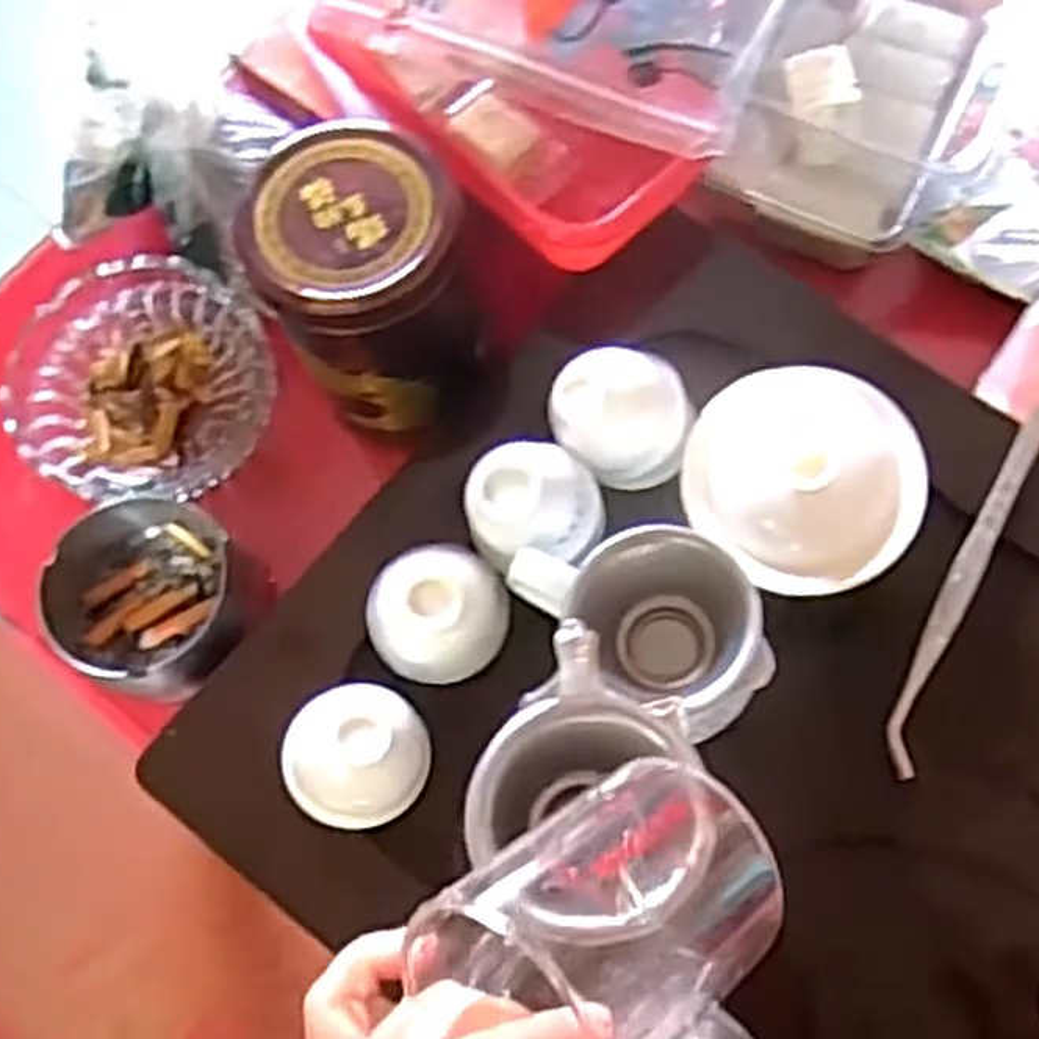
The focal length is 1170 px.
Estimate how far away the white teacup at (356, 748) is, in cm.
45.8
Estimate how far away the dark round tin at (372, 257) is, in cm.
51.6
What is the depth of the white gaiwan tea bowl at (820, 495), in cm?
47.7
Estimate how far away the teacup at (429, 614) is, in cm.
47.4
